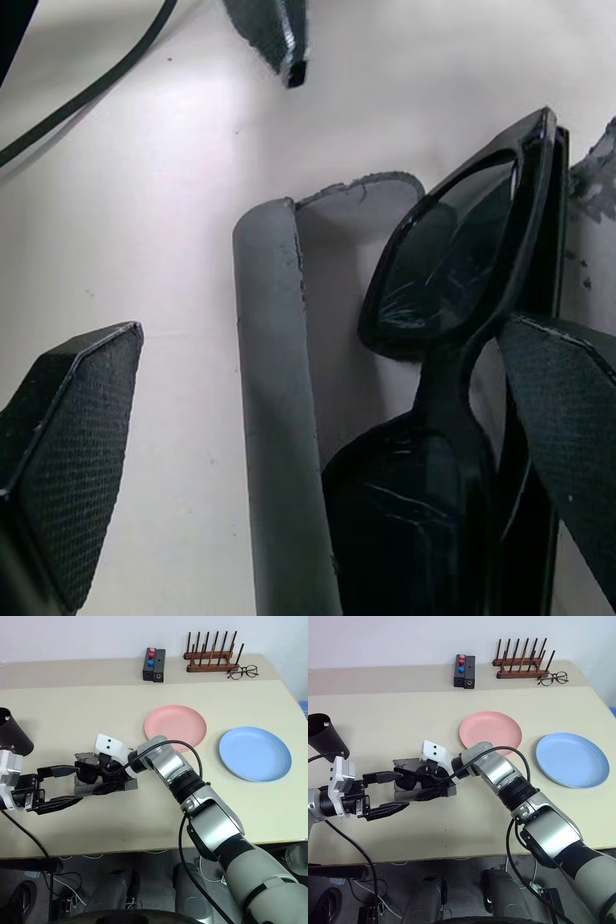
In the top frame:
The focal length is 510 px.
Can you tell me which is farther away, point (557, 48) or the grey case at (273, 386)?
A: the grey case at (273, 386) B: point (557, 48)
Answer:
B: point (557, 48)
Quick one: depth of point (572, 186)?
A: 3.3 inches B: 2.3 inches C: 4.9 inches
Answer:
C: 4.9 inches
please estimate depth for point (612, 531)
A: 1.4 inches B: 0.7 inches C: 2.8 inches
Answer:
C: 2.8 inches
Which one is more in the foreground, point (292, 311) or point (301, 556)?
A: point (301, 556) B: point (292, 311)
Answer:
A: point (301, 556)
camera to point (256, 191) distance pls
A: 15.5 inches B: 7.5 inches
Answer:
B: 7.5 inches
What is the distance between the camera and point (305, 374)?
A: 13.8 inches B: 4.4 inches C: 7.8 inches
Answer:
B: 4.4 inches
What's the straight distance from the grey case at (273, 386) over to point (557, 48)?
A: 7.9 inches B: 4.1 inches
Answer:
A: 7.9 inches
